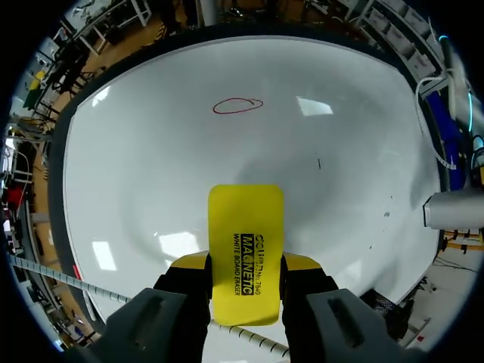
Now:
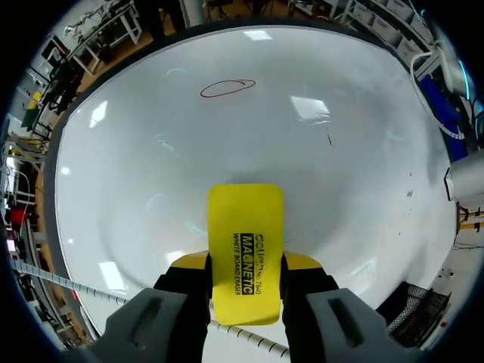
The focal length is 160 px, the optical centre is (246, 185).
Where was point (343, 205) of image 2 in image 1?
[325, 219]
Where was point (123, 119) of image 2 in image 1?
[136, 120]
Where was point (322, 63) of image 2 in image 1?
[329, 82]
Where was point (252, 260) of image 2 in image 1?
moved
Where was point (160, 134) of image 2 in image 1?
[174, 142]
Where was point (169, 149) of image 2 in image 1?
[182, 157]
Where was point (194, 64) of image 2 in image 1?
[207, 72]
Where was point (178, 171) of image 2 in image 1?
[191, 178]
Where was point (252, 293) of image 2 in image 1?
moved
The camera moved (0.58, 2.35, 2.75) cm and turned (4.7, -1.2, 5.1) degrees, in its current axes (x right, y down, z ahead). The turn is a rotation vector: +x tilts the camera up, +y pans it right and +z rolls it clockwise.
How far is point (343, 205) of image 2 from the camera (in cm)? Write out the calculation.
In image 1: (325, 219)
Lens distortion: too large to triangulate
Depth by eye ≈ 12.4 cm
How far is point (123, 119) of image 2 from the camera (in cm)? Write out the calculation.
In image 1: (136, 120)
Lens distortion: too large to triangulate
Depth by eye ≈ 14.4 cm
